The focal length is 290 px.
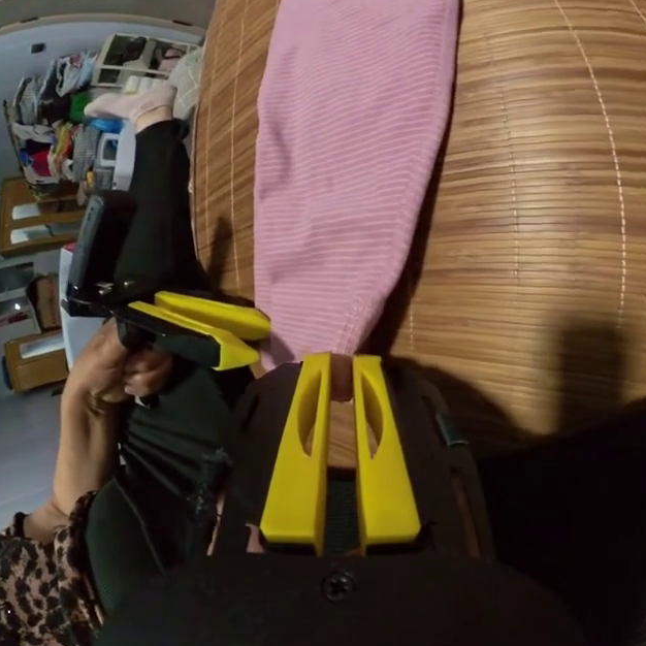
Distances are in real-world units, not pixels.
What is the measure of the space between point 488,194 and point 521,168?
28 millimetres

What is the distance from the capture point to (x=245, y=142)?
330mm

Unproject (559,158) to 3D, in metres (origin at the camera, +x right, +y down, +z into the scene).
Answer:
(0.135, -0.105, 0.122)

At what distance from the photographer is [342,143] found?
0.723 ft

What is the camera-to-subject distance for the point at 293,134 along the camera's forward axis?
0.258m

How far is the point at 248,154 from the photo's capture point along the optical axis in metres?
0.327

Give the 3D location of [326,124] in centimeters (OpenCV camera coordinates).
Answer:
(0.0, -17.5, 22.6)

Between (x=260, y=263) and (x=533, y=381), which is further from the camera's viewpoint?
(x=260, y=263)

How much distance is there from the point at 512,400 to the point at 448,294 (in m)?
0.086

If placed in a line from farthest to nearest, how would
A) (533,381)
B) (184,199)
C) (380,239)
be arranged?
(184,199)
(380,239)
(533,381)

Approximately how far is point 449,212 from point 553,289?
0.085m

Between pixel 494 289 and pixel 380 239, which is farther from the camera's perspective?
pixel 380 239

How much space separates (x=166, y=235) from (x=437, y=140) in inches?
17.10

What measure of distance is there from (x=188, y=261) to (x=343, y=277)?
0.312 m

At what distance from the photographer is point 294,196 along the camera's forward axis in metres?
0.271

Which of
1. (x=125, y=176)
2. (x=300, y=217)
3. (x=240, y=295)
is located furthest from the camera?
(x=125, y=176)

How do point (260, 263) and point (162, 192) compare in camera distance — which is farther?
point (162, 192)

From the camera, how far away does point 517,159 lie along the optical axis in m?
0.141

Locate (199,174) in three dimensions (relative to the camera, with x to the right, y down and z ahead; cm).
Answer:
(-20.3, -24.8, 42.9)

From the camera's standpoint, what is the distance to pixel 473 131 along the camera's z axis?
0.513 feet

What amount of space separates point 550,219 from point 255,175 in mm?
280

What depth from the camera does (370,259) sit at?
217 mm

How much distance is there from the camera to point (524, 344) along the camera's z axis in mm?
155
